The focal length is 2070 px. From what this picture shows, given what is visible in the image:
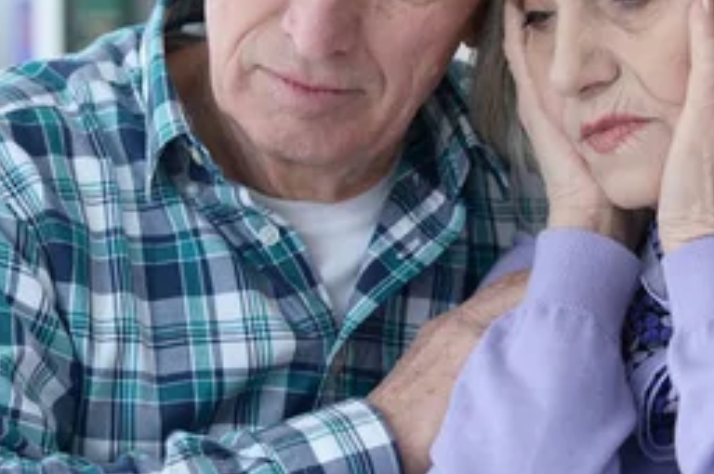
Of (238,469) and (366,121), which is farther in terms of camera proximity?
(366,121)

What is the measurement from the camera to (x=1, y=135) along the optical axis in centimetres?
156

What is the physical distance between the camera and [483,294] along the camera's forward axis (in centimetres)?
155

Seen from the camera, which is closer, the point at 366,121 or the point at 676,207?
the point at 676,207

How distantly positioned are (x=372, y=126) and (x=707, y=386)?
1.54 ft

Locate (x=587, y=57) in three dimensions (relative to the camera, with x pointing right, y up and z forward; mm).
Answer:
(166, 130, 1483)

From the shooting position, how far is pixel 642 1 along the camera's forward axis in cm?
146

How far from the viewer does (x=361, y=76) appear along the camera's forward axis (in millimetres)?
1635

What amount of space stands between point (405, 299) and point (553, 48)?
11.0 inches

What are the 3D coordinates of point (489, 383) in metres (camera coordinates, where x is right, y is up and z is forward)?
(0.09, -0.10, 1.40)

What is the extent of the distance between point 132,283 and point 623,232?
1.23ft

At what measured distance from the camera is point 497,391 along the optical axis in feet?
4.56

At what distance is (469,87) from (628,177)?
32cm

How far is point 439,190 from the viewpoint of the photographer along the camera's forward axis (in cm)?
173

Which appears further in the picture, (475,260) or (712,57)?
(475,260)

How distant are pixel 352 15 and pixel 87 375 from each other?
342mm

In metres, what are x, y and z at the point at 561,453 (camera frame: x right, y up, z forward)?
(0.14, -0.14, 1.36)

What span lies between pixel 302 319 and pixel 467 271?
7.0 inches

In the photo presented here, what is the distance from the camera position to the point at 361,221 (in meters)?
1.73

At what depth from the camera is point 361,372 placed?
1.68 m

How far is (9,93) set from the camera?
5.28ft
